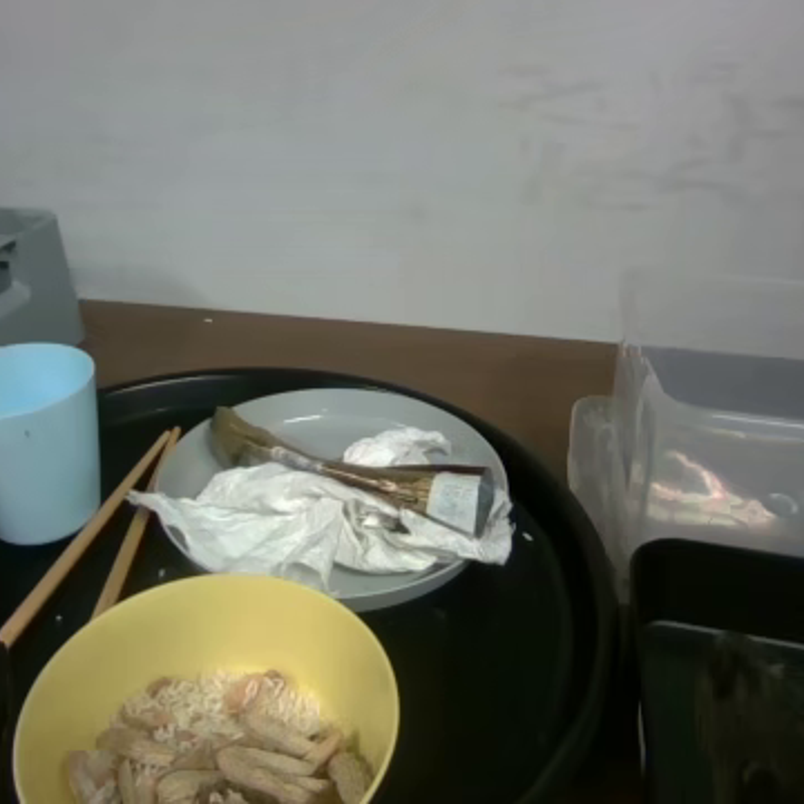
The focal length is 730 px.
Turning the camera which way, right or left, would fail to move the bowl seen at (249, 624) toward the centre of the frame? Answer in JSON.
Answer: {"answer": "right"}
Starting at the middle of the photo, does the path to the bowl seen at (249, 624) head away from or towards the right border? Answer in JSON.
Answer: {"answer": "away from"}
